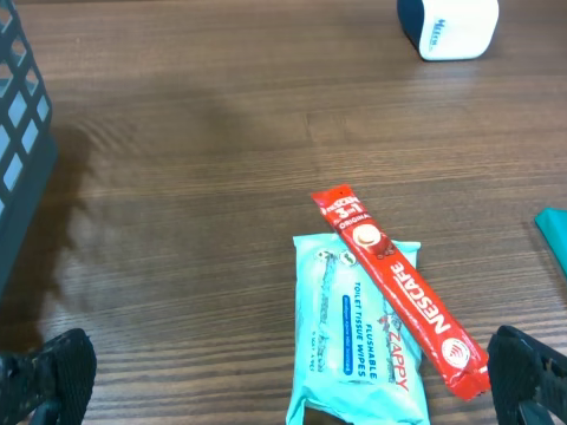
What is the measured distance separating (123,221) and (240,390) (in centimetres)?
15.4

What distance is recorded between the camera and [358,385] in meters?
0.186

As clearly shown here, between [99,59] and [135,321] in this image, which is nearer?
[135,321]

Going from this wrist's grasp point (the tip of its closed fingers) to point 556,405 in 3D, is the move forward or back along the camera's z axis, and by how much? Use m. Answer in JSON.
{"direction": "back", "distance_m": 0.027}

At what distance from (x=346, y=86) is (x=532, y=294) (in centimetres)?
26.6

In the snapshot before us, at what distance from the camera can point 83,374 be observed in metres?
0.089

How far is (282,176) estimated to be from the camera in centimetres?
32.4

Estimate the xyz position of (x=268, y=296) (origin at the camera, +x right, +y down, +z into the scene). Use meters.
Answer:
(-0.010, 0.056, 0.255)

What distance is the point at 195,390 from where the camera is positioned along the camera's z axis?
0.713 feet

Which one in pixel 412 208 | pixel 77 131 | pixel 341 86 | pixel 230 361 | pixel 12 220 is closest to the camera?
pixel 230 361

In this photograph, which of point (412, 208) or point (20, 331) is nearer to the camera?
point (20, 331)

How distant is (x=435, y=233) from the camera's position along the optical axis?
0.289 meters

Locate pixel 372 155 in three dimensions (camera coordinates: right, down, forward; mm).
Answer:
(80, -51, 343)

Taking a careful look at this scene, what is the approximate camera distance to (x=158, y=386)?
0.716 ft

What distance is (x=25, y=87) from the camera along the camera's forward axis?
0.870ft

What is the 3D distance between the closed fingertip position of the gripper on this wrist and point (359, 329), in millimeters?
123

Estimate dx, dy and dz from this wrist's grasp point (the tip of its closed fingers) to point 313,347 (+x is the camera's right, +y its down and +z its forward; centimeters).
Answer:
(1.4, 3.7, 10.5)

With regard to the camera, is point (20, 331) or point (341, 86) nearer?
point (20, 331)

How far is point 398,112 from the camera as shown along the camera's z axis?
15.10 inches

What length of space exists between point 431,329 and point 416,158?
18.2 centimetres

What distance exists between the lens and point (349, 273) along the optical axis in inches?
9.19

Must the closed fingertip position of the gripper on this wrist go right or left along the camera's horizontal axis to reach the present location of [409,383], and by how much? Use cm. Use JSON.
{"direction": "right", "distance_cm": 6.2}

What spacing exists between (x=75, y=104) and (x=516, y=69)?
0.490 metres

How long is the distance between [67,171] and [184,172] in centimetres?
9.7

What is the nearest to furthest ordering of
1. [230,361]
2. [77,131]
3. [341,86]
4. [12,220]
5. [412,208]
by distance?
[230,361] → [12,220] → [412,208] → [77,131] → [341,86]

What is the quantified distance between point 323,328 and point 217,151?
19.7 cm

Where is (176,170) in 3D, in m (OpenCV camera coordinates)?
(-0.090, -0.035, 0.327)
